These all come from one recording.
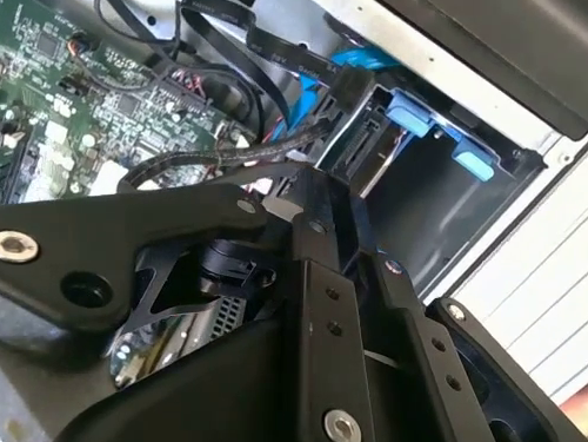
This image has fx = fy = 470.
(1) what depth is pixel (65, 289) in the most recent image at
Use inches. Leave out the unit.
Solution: 2.8
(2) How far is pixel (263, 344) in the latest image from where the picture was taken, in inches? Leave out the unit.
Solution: 3.3
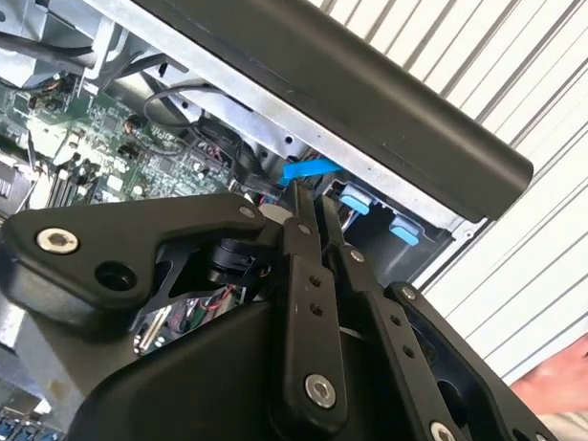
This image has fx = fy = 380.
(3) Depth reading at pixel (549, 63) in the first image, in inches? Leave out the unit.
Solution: 5.8
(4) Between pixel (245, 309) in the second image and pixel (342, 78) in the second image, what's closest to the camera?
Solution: pixel (245, 309) in the second image
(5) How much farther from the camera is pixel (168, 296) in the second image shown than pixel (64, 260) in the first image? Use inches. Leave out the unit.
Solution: 1.0
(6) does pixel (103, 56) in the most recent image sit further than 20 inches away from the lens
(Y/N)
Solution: N
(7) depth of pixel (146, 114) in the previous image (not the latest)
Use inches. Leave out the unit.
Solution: 12.5
